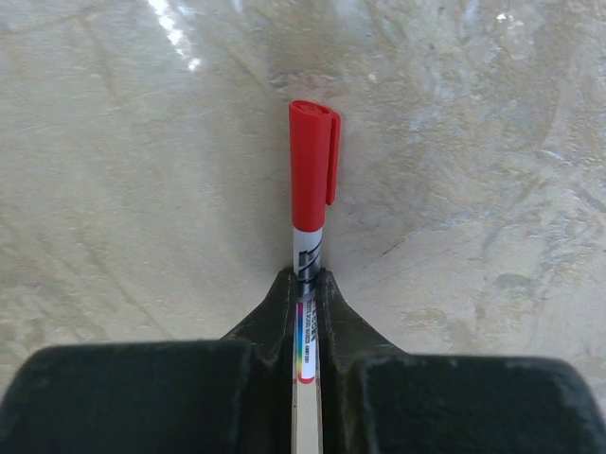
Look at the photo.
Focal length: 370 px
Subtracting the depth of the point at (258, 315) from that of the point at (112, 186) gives 2.4 cm.
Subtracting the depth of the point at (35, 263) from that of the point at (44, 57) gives -4.2 cm.
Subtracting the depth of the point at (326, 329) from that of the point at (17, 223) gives 3.8 cm.
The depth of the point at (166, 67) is 9.8 cm.
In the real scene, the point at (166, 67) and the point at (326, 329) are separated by 8.0 cm, point to point.
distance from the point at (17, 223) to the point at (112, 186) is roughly 3.8 cm
